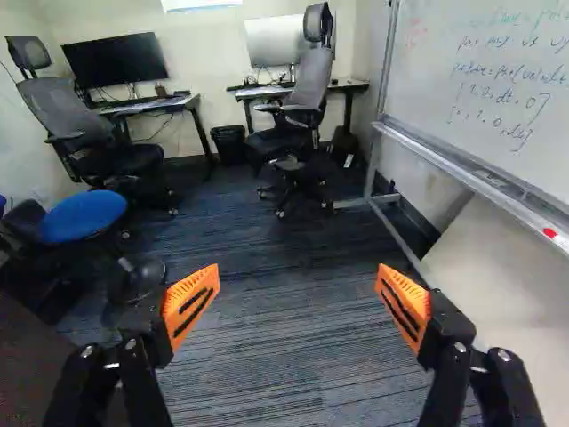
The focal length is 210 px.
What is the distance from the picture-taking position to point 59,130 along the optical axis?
129.6 cm

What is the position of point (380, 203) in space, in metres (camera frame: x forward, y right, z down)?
(1.748, 0.733, -0.166)

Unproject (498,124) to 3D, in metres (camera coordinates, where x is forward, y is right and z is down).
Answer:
(0.603, 0.603, -0.289)

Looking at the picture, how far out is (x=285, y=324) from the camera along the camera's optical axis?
3.359 feet

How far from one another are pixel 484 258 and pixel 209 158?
2.56m

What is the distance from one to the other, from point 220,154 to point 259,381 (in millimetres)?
2265

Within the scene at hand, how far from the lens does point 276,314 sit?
106.6cm

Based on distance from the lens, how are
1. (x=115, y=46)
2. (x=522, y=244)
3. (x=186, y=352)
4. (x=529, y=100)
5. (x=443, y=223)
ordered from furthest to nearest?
(x=115, y=46), (x=443, y=223), (x=186, y=352), (x=522, y=244), (x=529, y=100)

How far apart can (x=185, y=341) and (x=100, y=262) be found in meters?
0.92

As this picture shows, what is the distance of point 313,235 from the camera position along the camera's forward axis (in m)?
1.49

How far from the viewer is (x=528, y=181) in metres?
0.55

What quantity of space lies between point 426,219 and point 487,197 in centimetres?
83.0

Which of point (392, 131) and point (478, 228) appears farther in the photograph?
point (392, 131)

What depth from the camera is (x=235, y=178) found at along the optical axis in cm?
226.1

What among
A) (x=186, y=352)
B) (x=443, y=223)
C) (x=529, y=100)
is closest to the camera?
(x=529, y=100)

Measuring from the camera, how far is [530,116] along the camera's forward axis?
0.52 metres

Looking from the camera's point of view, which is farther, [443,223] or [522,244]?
[443,223]

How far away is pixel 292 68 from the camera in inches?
83.93

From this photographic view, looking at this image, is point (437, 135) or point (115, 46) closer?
point (437, 135)

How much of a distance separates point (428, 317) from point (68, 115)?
7.070 feet

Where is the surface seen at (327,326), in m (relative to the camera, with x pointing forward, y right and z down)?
(0.999, 0.167, 0.490)

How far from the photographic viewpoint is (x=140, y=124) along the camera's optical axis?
7.753 feet

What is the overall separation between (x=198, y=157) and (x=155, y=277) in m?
1.89
